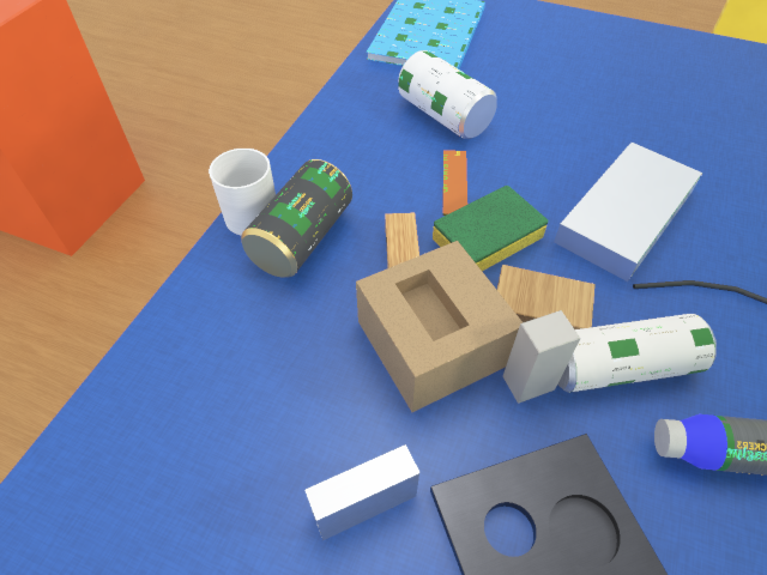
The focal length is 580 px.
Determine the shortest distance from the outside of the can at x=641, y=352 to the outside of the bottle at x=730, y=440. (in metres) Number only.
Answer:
0.04
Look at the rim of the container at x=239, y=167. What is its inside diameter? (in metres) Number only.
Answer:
0.06
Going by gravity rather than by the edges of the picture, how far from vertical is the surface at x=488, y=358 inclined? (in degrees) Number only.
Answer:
0
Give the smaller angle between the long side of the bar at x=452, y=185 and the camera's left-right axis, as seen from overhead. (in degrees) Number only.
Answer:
86
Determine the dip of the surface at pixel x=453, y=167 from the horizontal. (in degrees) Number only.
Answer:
0
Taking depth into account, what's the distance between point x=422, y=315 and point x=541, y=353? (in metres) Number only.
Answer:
0.12
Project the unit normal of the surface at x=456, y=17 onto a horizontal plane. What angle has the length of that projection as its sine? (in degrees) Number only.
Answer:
0
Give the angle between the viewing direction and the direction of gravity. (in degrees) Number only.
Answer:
37
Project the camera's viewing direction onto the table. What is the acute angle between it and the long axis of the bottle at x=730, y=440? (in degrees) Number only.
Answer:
84
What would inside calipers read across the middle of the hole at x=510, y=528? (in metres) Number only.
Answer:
0.04
